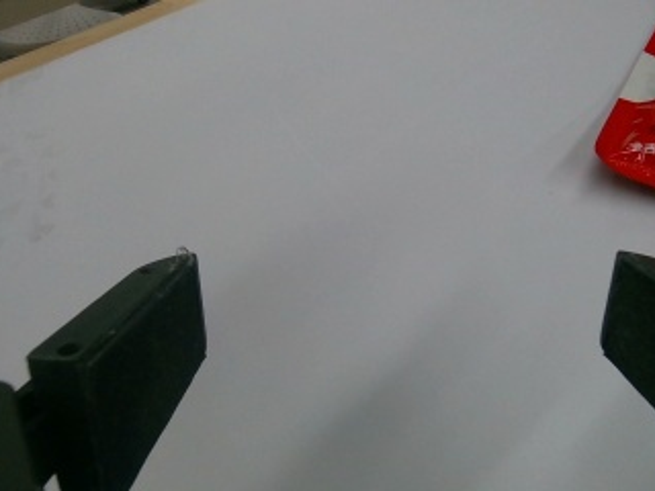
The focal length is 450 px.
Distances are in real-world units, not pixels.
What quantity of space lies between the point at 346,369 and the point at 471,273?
0.211 ft

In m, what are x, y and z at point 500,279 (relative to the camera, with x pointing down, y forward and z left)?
(0.014, 0.175, -0.070)

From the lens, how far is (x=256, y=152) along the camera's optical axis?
0.25m

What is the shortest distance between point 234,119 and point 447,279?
6.46 inches

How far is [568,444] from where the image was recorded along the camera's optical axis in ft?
0.44

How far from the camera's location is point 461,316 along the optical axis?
0.17 m

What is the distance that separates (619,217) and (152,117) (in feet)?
0.86

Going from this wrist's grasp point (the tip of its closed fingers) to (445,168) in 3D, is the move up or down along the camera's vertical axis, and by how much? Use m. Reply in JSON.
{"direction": "up", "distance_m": 0.046}

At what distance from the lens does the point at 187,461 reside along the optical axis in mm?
151

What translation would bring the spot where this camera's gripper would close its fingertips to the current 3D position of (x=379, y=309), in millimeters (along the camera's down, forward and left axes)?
(18, 62, -4)

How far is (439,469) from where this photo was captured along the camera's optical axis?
0.14 metres

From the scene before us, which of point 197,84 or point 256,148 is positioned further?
point 197,84

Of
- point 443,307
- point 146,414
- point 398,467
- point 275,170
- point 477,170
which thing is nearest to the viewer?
point 146,414

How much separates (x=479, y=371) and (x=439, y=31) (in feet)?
0.80

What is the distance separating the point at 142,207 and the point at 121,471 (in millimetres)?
185

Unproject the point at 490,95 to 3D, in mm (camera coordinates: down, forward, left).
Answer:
(-86, 249, -93)

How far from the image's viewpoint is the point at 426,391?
0.500 feet

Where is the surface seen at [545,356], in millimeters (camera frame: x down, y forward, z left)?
(40, 153, -78)

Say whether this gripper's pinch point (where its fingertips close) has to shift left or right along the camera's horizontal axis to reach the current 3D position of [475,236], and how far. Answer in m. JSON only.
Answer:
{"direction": "right", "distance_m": 0.048}

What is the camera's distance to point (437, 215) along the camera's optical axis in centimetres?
20.1

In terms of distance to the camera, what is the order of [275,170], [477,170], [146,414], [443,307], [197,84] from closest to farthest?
[146,414]
[443,307]
[477,170]
[275,170]
[197,84]

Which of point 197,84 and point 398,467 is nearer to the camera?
point 398,467

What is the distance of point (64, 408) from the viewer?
0.202ft

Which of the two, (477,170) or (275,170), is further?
(275,170)

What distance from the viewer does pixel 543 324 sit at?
161 millimetres

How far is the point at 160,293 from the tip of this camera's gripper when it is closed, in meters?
0.06

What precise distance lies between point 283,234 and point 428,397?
9.8cm
